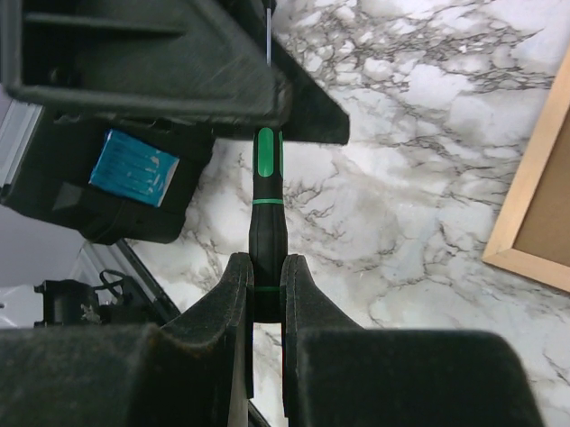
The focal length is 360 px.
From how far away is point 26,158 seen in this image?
14.12 inches

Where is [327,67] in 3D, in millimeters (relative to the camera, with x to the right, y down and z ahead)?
(50, -172, 415)

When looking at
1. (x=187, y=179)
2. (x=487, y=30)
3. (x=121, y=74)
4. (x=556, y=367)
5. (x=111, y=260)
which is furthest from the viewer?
(x=111, y=260)

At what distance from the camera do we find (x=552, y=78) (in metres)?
0.266

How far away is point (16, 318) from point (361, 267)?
350mm

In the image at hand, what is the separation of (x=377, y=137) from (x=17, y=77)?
0.300m

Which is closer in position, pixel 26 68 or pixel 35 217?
pixel 26 68

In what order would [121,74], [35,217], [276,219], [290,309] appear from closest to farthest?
[290,309] → [121,74] → [276,219] → [35,217]

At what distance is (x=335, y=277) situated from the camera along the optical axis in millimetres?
339

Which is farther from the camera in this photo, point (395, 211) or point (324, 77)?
point (324, 77)

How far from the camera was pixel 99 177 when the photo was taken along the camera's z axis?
0.389 metres

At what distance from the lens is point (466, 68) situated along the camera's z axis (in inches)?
12.21

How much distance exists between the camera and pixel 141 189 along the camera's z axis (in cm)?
41.7

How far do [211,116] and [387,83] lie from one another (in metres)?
0.302

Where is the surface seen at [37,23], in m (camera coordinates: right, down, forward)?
(-0.074, -0.057, 0.106)

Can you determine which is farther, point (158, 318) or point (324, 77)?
point (158, 318)

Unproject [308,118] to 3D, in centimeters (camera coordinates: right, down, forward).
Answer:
(1.1, -4.4, 16.5)

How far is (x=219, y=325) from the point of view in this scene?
2.97 inches

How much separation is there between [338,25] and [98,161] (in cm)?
31.7

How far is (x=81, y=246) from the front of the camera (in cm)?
69.8

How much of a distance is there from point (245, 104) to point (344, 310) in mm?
262

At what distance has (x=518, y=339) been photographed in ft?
0.784

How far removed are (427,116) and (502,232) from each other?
0.130 meters
